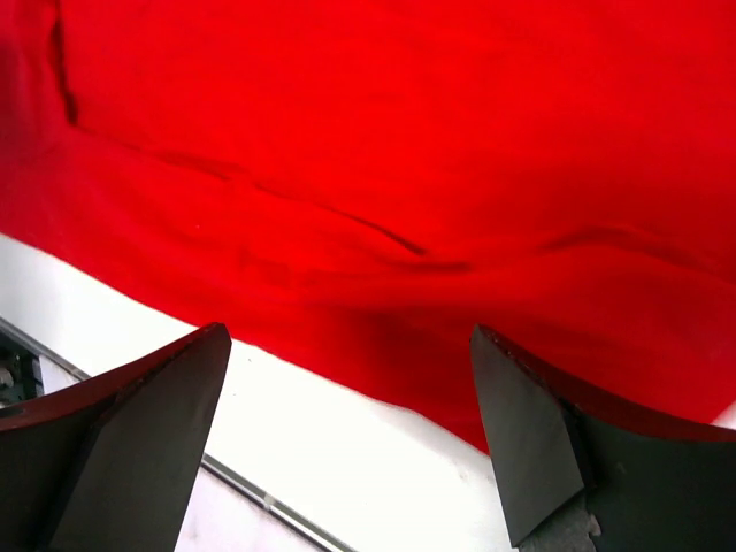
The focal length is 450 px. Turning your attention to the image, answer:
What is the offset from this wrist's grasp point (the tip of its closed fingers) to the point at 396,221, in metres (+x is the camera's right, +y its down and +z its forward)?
(0.019, -0.045, 0.058)

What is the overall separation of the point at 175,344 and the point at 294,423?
179 millimetres

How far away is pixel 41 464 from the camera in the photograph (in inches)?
2.51

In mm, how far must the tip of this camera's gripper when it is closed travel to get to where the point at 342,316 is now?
86

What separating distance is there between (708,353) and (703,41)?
106mm

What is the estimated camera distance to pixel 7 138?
0.327m

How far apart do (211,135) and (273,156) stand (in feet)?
0.135

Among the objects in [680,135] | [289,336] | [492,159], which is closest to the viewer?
[680,135]

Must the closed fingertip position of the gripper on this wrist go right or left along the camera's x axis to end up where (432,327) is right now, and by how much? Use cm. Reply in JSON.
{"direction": "right", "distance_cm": 3.7}

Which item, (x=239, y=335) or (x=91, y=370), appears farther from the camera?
(x=91, y=370)

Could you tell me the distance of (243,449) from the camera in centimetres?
31.3

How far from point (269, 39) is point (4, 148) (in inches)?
10.22

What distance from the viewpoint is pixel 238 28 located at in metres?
0.213

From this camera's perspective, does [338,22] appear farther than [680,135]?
Yes

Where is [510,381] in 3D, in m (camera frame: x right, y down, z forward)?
(0.034, 0.024, 0.109)

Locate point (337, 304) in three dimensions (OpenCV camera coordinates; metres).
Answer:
(-0.016, 0.011, 0.233)

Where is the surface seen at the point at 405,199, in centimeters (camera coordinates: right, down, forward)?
(1.7, -3.7, 20.2)

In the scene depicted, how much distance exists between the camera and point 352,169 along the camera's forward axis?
0.209 m

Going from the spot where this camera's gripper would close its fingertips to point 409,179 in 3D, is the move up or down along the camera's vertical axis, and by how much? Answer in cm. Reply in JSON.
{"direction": "up", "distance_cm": 6.2}

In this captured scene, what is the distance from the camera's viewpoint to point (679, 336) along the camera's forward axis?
165mm

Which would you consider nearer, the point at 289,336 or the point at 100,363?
the point at 289,336

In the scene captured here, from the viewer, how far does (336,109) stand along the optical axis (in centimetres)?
20.4

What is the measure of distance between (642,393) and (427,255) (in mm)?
104

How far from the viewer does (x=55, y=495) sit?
0.220 feet

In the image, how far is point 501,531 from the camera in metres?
0.234

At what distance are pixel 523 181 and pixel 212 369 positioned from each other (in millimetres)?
134

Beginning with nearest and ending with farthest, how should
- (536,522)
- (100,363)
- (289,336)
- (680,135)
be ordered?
1. (536,522)
2. (680,135)
3. (289,336)
4. (100,363)
